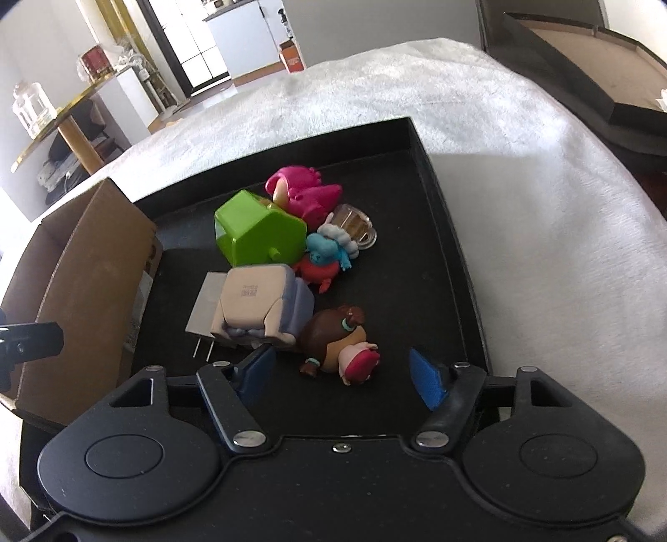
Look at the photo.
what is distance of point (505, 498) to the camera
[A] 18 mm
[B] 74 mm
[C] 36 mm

[C] 36 mm

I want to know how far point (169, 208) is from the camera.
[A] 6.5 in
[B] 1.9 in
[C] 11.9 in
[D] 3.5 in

[C] 11.9 in

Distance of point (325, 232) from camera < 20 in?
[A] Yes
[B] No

[A] Yes

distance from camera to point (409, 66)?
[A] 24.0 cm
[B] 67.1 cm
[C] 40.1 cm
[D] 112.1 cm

[C] 40.1 cm

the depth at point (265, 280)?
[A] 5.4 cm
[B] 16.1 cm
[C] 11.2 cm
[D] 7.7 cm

[B] 16.1 cm

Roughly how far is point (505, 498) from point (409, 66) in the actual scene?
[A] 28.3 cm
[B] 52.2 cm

[B] 52.2 cm

